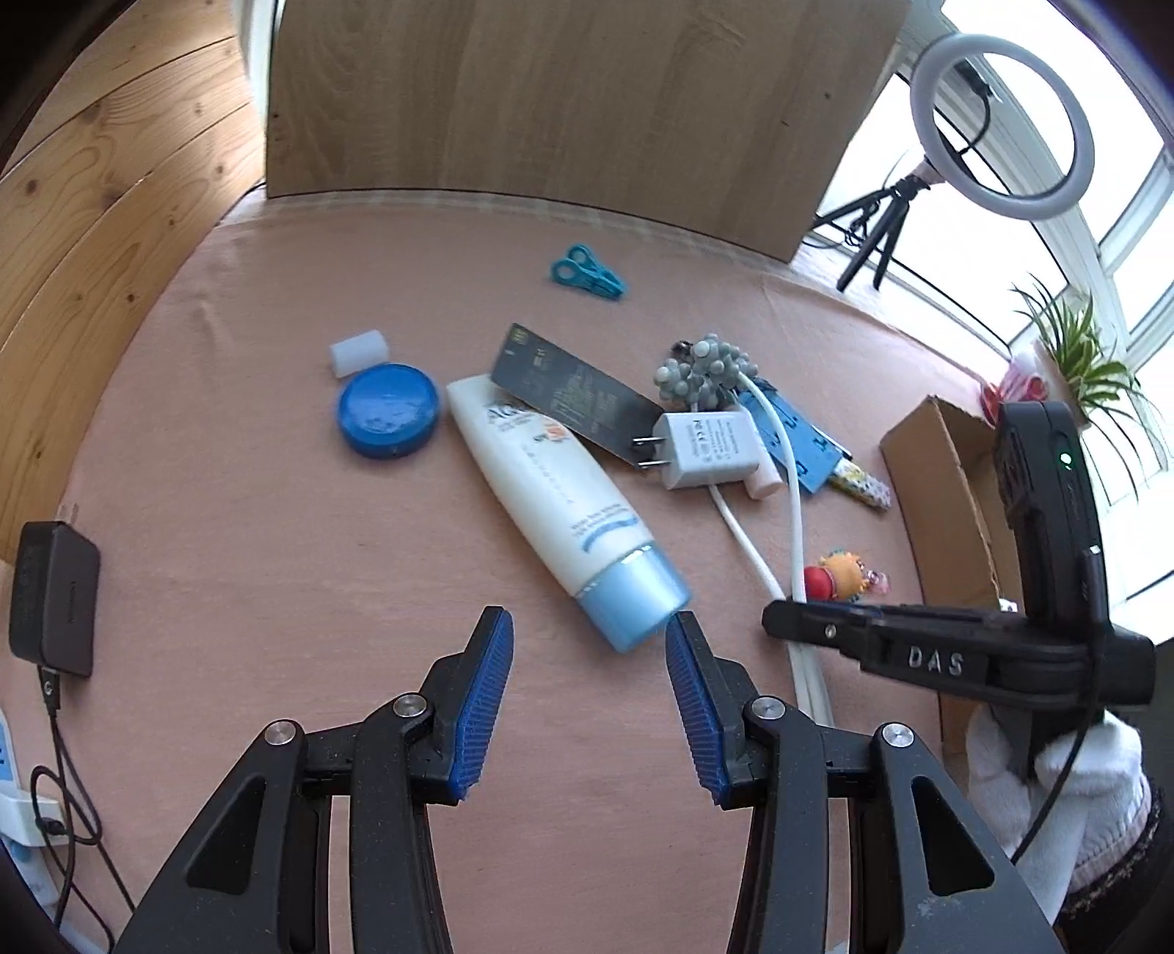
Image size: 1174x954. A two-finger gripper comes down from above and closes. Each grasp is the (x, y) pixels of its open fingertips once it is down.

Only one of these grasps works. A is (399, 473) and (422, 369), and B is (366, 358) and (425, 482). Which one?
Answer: A

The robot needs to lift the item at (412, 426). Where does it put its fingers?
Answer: [[327, 445], [432, 374]]

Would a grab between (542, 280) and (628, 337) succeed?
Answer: No

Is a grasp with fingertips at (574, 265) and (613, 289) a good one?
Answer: No

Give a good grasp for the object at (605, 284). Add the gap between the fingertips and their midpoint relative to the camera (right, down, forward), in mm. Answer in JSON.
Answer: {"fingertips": [[555, 253], [634, 303]], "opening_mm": 71, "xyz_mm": [3, -158, 291]}

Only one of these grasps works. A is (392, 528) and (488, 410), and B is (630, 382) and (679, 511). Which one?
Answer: B

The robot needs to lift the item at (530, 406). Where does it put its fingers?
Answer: [[495, 578], [638, 488]]

